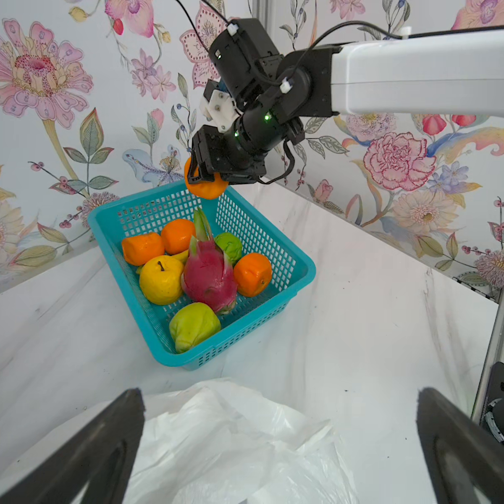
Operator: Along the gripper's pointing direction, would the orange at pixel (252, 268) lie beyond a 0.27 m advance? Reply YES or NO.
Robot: YES
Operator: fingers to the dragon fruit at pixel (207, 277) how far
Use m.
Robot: 0.373
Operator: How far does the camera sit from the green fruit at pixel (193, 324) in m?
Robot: 0.410
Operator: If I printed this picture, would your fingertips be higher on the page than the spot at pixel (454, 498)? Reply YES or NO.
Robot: YES
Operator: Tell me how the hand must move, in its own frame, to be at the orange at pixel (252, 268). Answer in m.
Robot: left by 0.044, down by 0.170 and forward by 0.367
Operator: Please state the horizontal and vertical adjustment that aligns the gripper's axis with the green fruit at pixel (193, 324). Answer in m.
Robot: left by 0.122 and down by 0.192
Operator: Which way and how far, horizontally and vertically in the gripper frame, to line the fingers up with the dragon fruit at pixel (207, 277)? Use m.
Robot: left by 0.111 and down by 0.156
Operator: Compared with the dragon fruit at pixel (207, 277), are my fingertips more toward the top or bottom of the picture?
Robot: bottom
